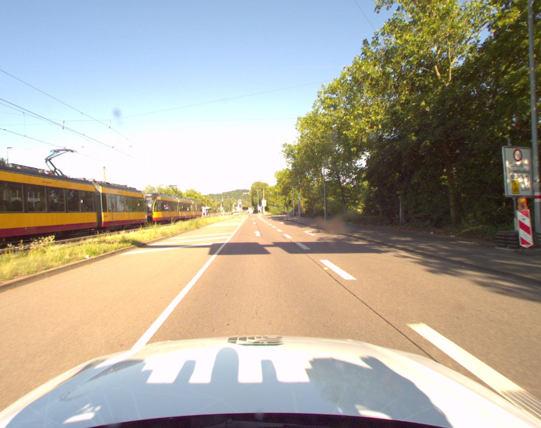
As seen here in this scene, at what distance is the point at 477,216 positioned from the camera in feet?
51.9

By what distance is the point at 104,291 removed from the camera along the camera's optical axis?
6.24 m

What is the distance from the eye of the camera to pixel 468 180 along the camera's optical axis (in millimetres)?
15130

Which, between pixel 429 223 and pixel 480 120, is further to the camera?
pixel 429 223

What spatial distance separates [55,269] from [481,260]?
36.3 ft

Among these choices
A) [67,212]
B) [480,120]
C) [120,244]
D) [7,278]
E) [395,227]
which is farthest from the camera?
[395,227]

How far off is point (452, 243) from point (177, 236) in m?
14.3

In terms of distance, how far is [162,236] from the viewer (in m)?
17.9

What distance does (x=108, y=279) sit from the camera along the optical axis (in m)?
7.19

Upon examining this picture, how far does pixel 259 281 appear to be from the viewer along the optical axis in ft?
23.5

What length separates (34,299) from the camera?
5528 mm

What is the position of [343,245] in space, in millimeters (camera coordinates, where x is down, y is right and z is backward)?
(1364, 3164, -15217)

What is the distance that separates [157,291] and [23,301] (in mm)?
2170

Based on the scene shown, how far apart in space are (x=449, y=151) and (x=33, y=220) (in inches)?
827

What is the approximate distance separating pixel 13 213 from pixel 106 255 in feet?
23.8

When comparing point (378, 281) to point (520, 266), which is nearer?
point (378, 281)

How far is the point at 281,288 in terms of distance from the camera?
21.3 feet

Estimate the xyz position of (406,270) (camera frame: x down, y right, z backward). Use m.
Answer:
(1.40, 3.37, -8.69)

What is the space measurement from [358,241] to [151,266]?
11.5 metres

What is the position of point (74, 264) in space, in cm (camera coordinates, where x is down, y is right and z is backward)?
(134, -532, -880)

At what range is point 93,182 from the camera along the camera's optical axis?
22.7 metres

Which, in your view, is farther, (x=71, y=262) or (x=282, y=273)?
(x=71, y=262)

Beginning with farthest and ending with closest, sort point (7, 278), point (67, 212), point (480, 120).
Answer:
point (67, 212), point (480, 120), point (7, 278)
